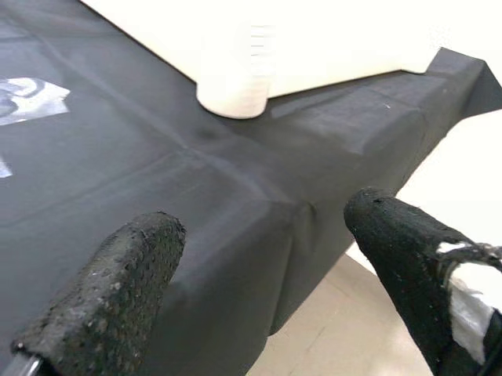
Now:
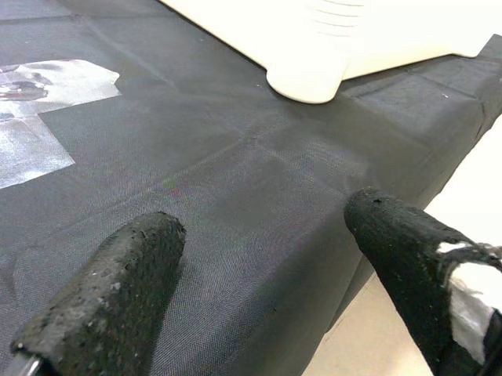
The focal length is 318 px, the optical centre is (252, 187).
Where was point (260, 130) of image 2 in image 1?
[200, 140]
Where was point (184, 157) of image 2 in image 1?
[121, 167]
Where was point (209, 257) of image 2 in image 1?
hidden
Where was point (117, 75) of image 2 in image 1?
[67, 91]
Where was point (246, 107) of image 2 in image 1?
[189, 119]
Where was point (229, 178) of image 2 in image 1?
[162, 185]
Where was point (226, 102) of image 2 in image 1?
[170, 115]
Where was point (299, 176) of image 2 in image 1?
[230, 182]
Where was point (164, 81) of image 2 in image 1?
[112, 97]
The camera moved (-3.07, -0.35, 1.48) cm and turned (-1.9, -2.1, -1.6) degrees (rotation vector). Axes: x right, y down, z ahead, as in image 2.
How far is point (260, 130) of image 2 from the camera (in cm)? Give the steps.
Same point in image 1: (200, 140)
Lens distortion: small
Without the rotation = (200, 140) rotated by (1.9, 2.1, 1.6) degrees = (213, 128)
Disparity in x = 213 - 260 = -47 px
Pixels from centre = 213 - 252 = -39 px
Depth = (focal length * move right - pixels from centre * move ahead) / disparity = (318 * (-3.07) - (-39) * 1.48) / (-47) = (-976.26 - (-57.72)) / (-47) = -918.54 / (-47) = 19.5 cm
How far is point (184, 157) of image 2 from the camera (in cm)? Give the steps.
Same point in image 1: (121, 167)
Lens distortion: small
Without the rotation = (121, 167) rotated by (1.9, 2.1, 1.6) degrees = (135, 153)
Disparity in x = 135 - 184 = -49 px
Pixels from centre = 135 - 252 = -117 px
Depth = (focal length * move right - pixels from centre * move ahead) / disparity = (318 * (-3.07) - (-117) * 1.48) / (-49) = (-976.26 - (-173.16)) / (-49) = -803.1 / (-49) = 16.4 cm
